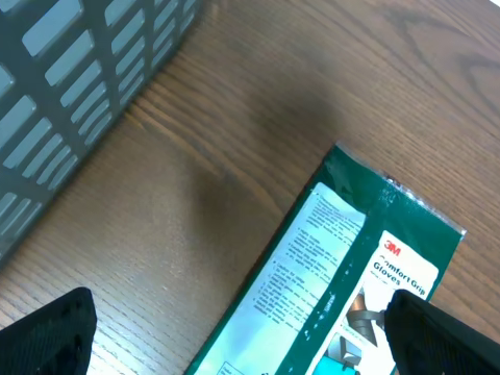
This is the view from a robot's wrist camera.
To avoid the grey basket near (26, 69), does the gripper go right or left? right
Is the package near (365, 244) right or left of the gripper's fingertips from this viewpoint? right
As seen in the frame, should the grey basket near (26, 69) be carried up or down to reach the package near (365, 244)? down
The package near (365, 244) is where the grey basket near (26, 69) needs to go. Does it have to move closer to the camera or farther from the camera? farther
